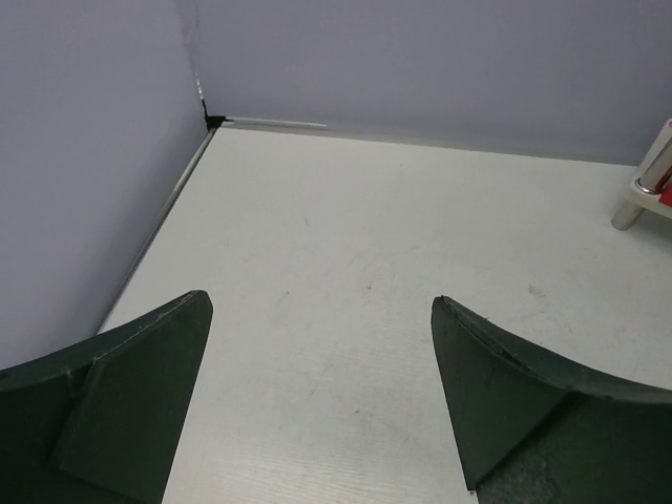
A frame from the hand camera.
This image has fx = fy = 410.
Estimate the camera's range to pixel column 217, row 452.
Answer:
14.8 inches
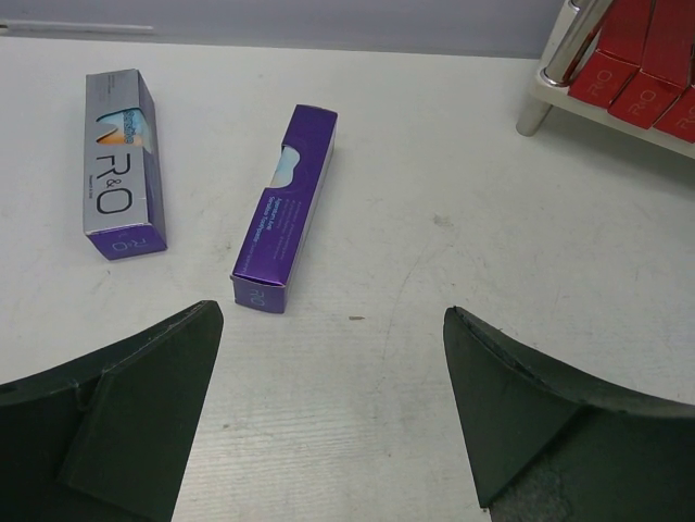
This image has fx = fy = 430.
Estimate the camera's range to pixel column 202, row 492.
Answer:
10.6 inches
